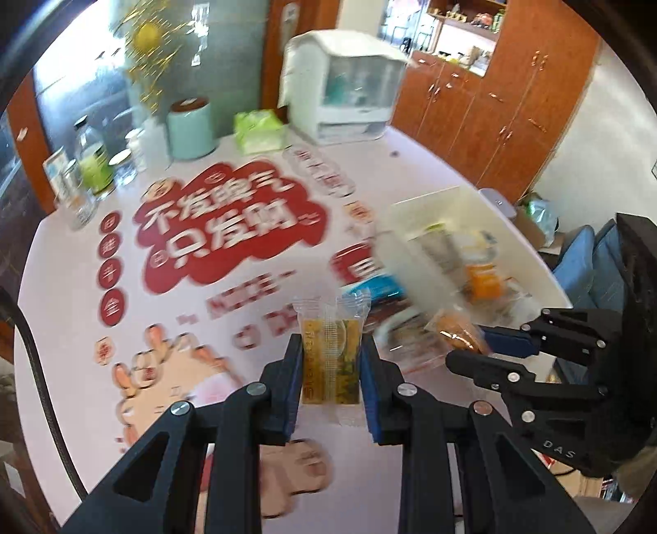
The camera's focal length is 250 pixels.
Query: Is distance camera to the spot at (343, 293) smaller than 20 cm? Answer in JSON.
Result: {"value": false}
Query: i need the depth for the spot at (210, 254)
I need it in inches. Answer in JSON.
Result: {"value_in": 13.5}
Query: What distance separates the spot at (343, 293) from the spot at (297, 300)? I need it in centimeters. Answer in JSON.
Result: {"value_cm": 6.2}
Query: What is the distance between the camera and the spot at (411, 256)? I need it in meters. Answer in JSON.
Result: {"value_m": 0.296}
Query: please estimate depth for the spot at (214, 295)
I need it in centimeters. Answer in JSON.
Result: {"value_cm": 30.9}
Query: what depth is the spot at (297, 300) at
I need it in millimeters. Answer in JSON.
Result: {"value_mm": 325}
